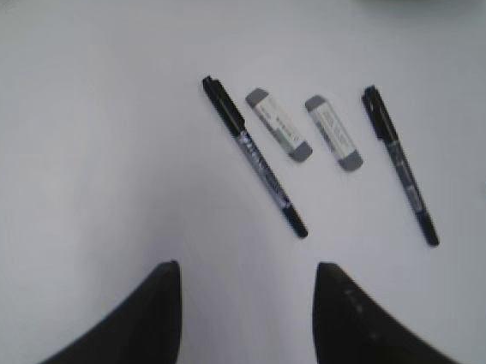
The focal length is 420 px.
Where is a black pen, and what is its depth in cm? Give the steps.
Location: (219, 98)
Edges: (207, 77), (304, 237)
Apparent span = sqrt((304 - 207)**2 + (237 - 77)**2) = 187 px
Real span ~ 14.0 cm
Distance = focal length * real span / apparent span = 420 * 14.0 / 187 = 31.4 cm
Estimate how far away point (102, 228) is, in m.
0.286
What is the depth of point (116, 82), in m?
0.298
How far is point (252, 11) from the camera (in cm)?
33.1
